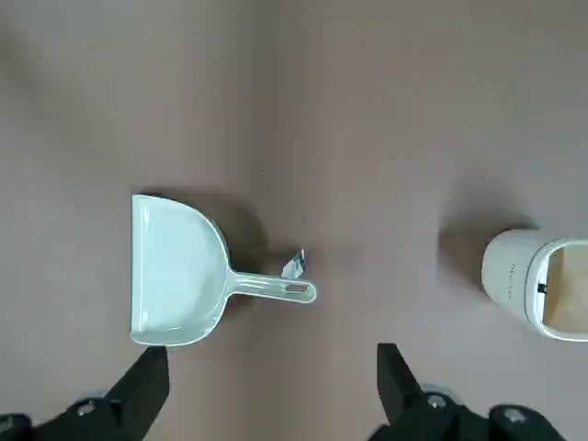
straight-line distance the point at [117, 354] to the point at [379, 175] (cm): 51.0
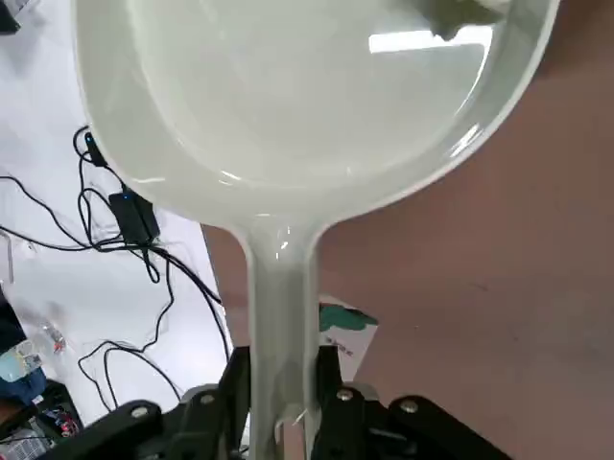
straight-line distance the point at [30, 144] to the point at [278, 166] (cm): 66.8
